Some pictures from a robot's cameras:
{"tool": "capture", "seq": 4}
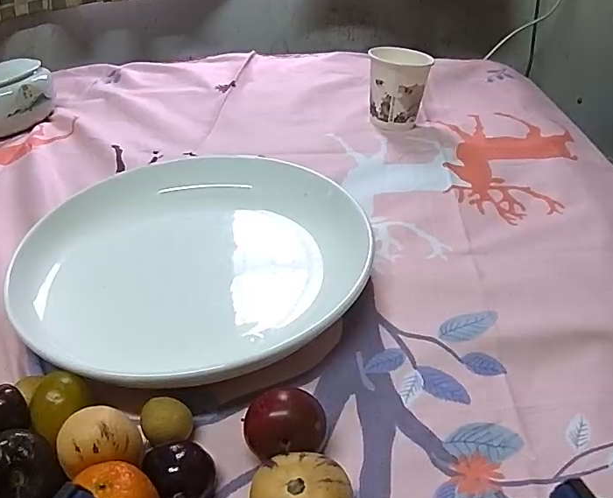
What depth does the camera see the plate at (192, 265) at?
0.383 m.
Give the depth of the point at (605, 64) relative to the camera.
1.196 m.
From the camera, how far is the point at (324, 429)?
0.246 m.
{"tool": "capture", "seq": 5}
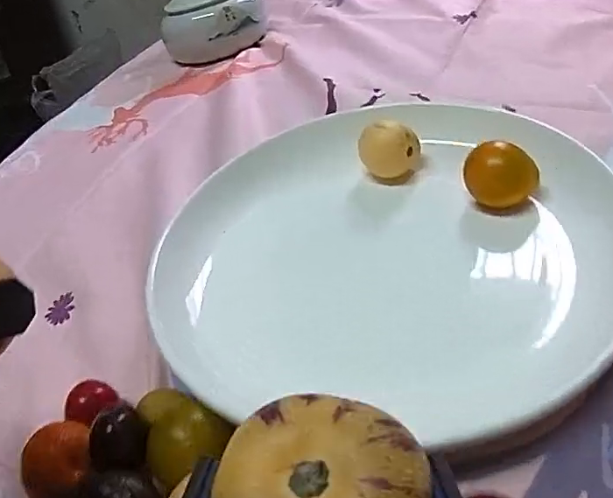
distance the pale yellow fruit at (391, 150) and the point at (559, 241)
0.114 m.
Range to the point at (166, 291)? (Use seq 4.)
0.361 m.
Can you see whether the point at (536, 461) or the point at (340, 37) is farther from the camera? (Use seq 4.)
The point at (340, 37).
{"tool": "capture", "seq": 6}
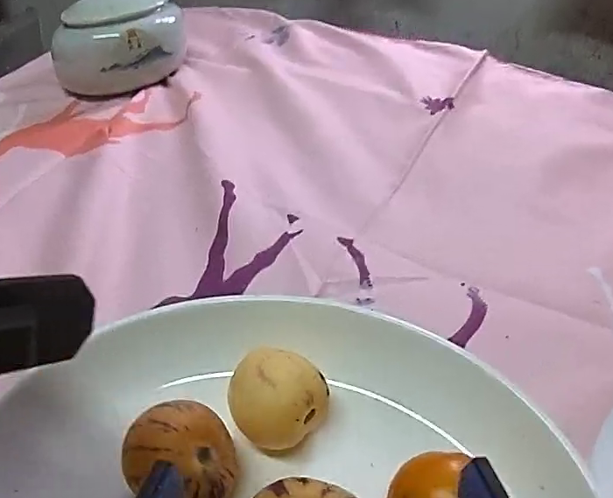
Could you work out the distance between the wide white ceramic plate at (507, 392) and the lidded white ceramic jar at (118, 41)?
0.427 m.
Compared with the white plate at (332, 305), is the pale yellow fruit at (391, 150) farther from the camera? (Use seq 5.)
Yep.
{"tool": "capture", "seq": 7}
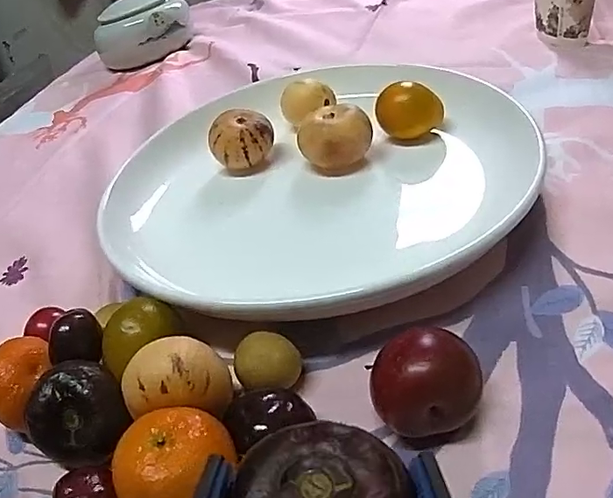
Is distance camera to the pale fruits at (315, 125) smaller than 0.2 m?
Nope.
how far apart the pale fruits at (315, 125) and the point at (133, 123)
0.251 m.
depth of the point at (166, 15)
0.644 m.
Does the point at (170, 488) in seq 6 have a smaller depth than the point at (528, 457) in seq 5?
Yep.
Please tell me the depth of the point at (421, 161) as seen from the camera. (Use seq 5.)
0.340 m.
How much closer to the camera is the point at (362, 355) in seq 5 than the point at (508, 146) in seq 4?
0.294 m.
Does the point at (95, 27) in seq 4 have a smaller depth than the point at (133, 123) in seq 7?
Nope.
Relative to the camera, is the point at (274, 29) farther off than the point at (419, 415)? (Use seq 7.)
Yep.
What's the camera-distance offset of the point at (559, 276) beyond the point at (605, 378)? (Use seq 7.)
0.049 m.
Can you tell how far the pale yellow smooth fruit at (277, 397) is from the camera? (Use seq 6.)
0.187 m.
